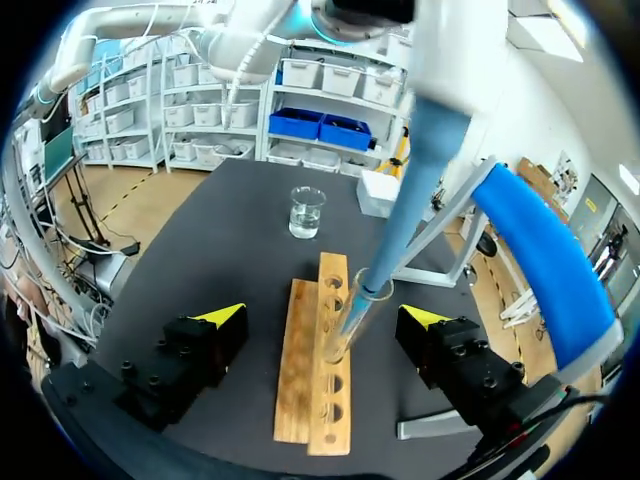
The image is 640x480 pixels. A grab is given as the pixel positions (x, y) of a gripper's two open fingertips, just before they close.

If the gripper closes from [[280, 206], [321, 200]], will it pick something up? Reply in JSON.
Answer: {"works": true}

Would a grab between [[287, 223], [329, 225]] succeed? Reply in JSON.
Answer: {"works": false, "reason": "slips"}

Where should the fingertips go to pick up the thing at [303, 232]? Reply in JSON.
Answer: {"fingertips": [[284, 204], [328, 211]]}

